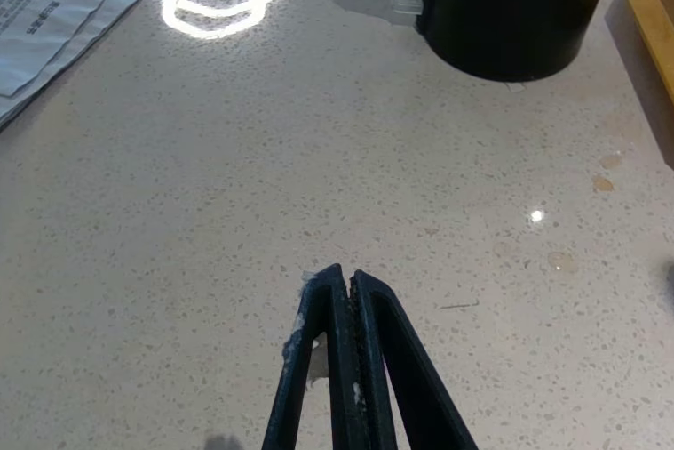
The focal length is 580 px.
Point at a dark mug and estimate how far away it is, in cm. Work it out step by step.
Location: (503, 31)
Edges: (421, 33), (583, 33)
Size in pixels = 583 - 421 = 162 px
True size ~ 12.5 cm
Depth = focal length * true size / size in pixels = 580 * 12.5 / 162 = 44.8 cm
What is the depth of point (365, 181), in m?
0.417
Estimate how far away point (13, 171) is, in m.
0.422
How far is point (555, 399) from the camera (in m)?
0.337
